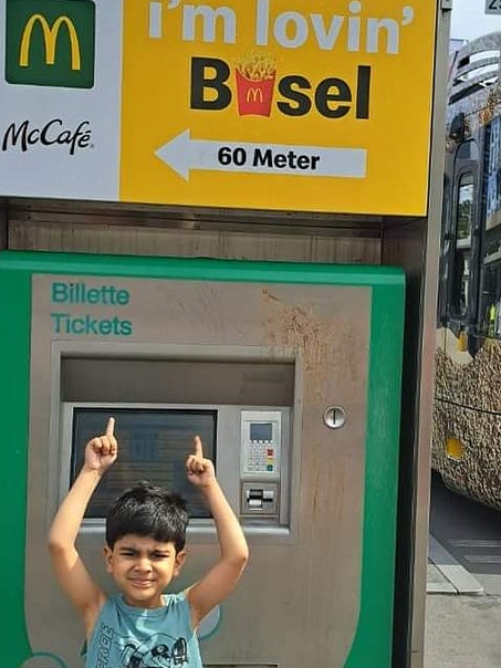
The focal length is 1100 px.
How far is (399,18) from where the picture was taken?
263cm

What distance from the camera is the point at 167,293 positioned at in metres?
2.63

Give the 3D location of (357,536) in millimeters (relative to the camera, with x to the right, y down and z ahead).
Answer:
(267, 504, 2728)

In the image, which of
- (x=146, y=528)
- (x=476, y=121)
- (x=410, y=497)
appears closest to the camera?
(x=146, y=528)

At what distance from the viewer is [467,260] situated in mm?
8016

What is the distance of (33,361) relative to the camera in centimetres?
258

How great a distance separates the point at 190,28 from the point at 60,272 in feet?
2.13

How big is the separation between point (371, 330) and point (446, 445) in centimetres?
548

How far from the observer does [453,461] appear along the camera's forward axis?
7.87 meters

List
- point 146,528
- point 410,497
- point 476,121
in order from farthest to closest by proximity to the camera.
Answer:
point 476,121, point 410,497, point 146,528

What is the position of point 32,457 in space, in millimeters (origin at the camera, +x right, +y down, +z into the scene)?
(-508, 288, 2584)

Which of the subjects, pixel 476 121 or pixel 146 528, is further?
pixel 476 121

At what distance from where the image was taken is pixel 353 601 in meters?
2.74

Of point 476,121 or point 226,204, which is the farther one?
point 476,121

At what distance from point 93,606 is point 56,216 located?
3.51 feet

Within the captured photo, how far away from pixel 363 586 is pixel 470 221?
5.60 m

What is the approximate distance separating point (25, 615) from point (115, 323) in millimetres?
724

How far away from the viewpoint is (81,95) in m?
2.58

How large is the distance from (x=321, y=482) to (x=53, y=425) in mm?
661

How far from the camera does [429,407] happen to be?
2.67 m

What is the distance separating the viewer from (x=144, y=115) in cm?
260

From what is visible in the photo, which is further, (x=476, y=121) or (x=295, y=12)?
(x=476, y=121)

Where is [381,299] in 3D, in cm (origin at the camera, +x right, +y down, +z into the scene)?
(32, -9, 270)
